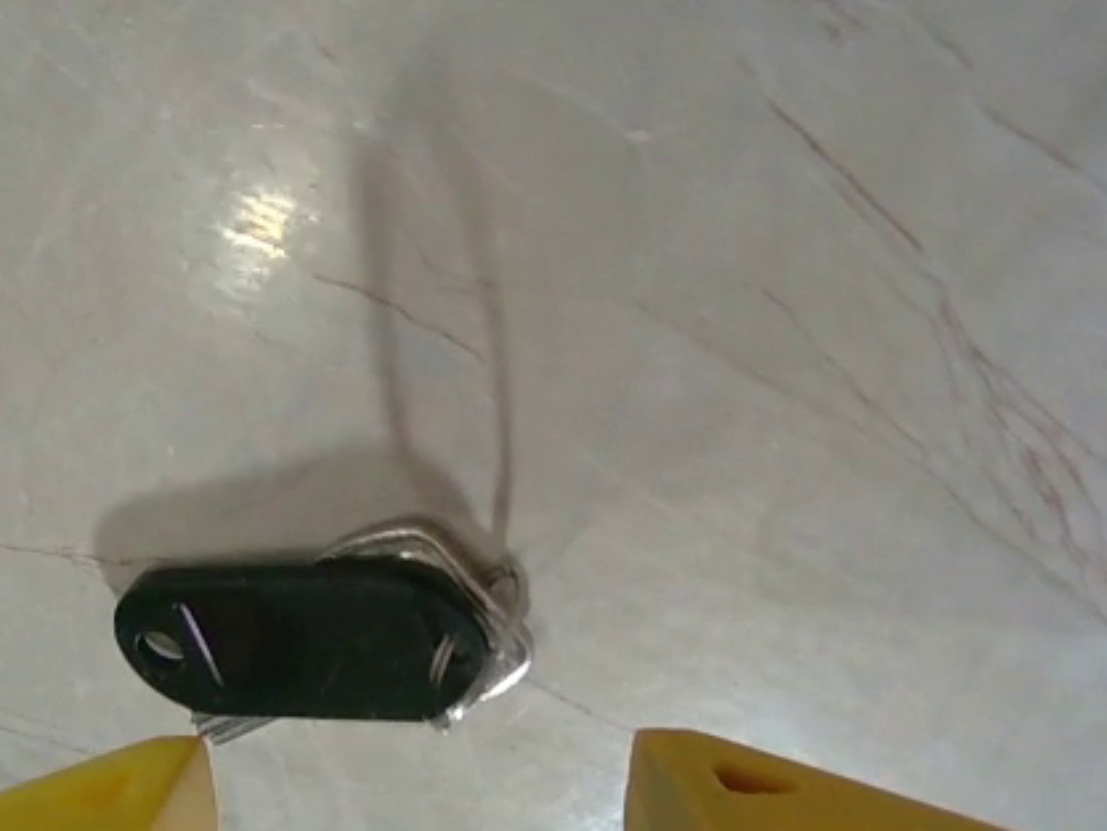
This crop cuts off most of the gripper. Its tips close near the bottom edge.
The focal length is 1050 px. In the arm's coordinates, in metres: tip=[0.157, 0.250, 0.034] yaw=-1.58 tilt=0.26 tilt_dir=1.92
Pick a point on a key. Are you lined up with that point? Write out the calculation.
Key: pixel (391, 627)
Where the gripper would land: (465, 615)
Gap right in the picture ≈ -0.009 m
Gap up in the picture ≈ -0.003 m
Picture right, in the arm's axes = (cos(yaw), sin(yaw)) = (cos(-1.58), sin(-1.58)) = (-0.009, -1.000)
Picture up, in the arm's axes = (-sin(yaw), cos(yaw)) = (1.000, -0.009)
Move = gap right × picture right + gap up × picture up = -0.009 × (-0.009, -1.000) + (-0.003) × (1.000, -0.009) = (-0.003, 0.009) m
New position = tip + move = (0.157, 0.250) + (-0.003, 0.009) = (0.154, 0.259) m
Distance to move = √((-0.003)² + 0.009²) = 0.009 m
Lined up (within 0.02 m)? 0.009 < 0.02, so yes
